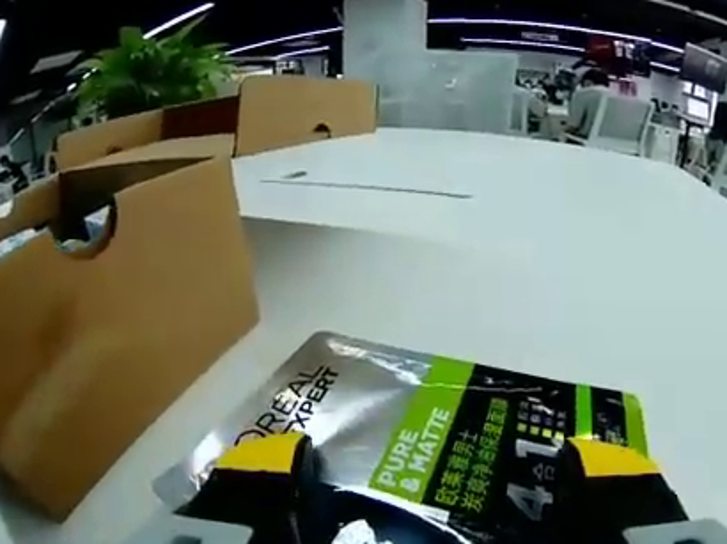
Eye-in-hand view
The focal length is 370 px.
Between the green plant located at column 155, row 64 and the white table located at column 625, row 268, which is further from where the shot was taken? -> the green plant
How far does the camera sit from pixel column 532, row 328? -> approx. 7.1 inches
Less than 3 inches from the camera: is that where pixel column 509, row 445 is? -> no
